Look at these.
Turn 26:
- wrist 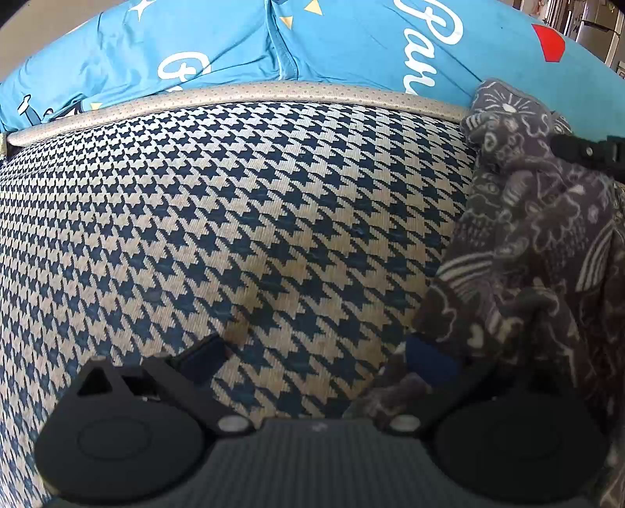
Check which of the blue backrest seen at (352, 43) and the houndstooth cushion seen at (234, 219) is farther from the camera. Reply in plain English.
The blue backrest is the more distant one.
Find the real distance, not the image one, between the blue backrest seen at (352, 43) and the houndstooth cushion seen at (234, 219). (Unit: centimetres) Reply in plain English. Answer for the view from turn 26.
Straight line: 24.0 cm.
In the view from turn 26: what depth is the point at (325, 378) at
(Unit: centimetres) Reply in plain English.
Depth: 14.2 cm.
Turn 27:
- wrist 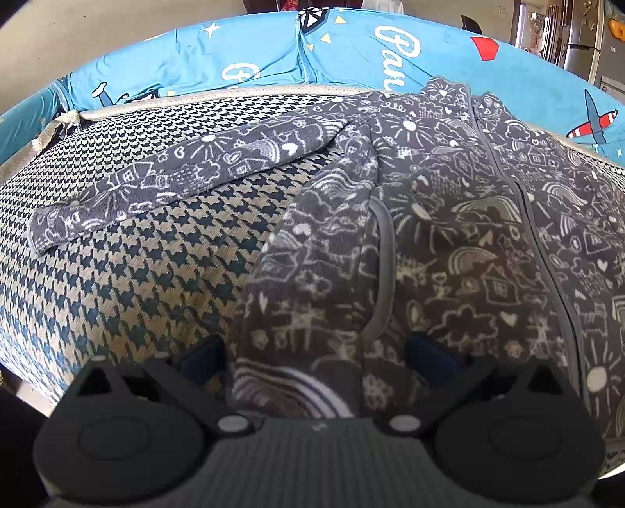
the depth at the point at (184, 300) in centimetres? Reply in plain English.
I'd estimate 17.0 cm.
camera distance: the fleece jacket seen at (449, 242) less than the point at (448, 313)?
No
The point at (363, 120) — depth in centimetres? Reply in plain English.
The point at (363, 120) sits about 28.5 cm away.
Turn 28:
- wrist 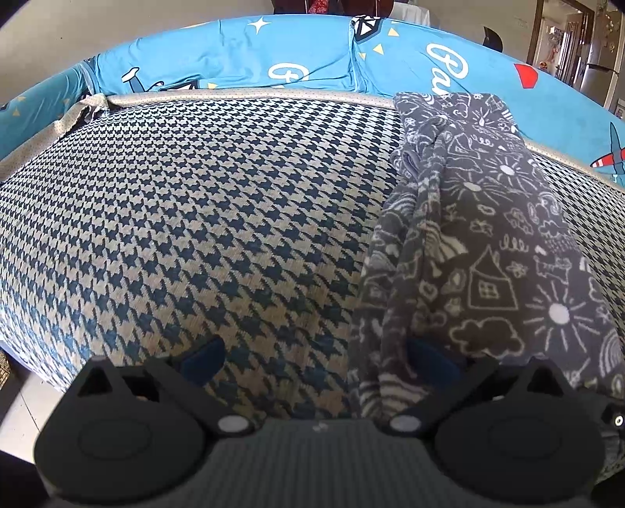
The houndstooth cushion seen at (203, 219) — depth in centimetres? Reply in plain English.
Looks like 24.2 cm.
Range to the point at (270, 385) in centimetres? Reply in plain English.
Looks like 15.2 cm.
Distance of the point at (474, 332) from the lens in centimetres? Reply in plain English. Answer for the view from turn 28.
Somewhere near 14.3 cm.
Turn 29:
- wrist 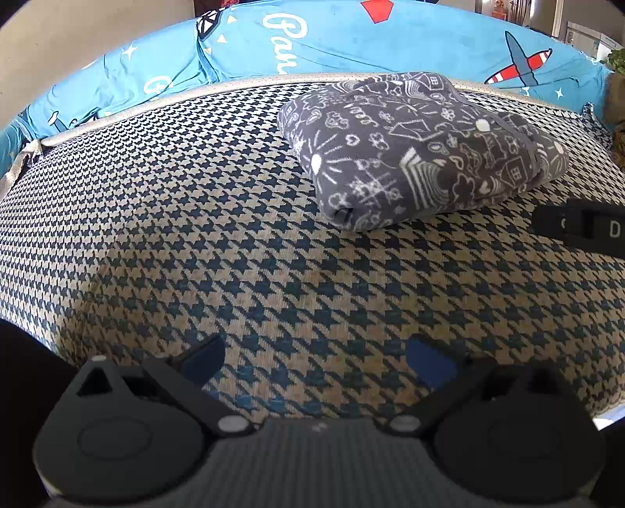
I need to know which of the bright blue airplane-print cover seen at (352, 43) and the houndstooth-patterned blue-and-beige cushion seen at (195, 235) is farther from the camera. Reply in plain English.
The bright blue airplane-print cover is more distant.
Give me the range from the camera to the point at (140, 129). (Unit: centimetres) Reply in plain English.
Its depth is about 42.6 cm.
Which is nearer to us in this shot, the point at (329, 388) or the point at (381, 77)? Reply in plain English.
The point at (329, 388) is the nearer one.
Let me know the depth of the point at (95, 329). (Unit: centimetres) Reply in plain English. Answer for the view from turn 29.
It's 20.8 cm away.
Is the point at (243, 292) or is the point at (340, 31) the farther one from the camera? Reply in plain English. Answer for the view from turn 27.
It's the point at (340, 31).
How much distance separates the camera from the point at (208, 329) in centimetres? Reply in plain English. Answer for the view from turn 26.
Somewhere near 15.5 cm.
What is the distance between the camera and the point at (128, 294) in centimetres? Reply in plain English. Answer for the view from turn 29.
I'd say 22.6 cm.
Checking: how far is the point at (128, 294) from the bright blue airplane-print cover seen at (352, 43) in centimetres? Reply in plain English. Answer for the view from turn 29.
Best guess: 53.2 cm.
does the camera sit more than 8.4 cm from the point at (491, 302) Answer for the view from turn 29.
Yes
